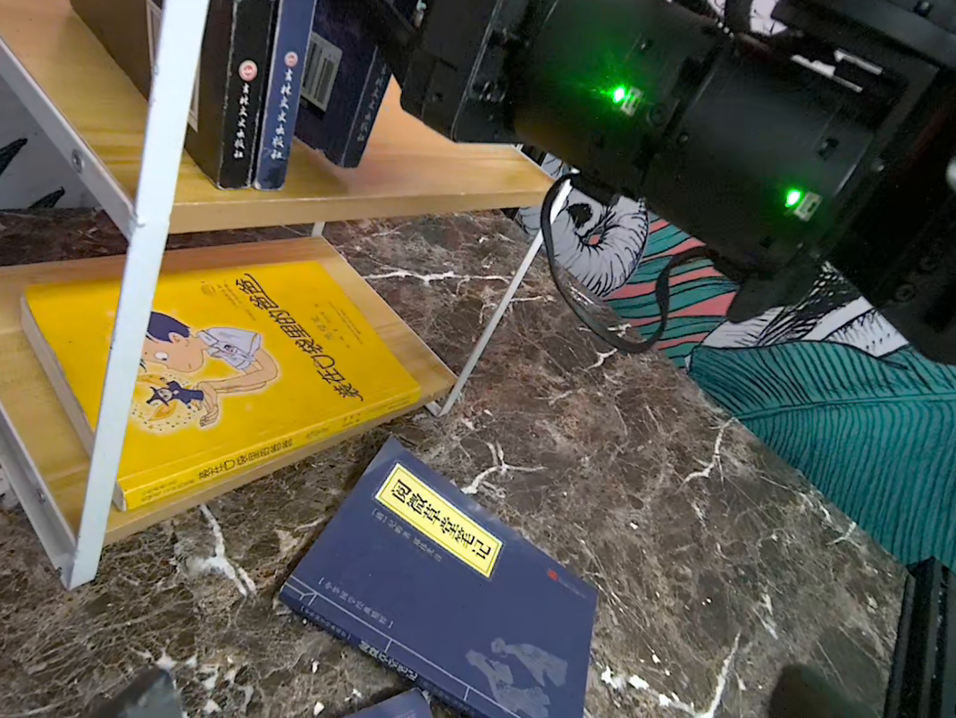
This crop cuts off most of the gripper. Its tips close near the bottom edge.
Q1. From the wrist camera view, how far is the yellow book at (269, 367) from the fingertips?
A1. 334 mm

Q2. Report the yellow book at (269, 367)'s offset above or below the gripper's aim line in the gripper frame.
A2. Down 97 mm

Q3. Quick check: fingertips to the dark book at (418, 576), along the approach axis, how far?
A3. 220 mm

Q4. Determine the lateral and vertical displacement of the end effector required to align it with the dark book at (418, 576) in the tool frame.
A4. Left 28 mm / down 199 mm

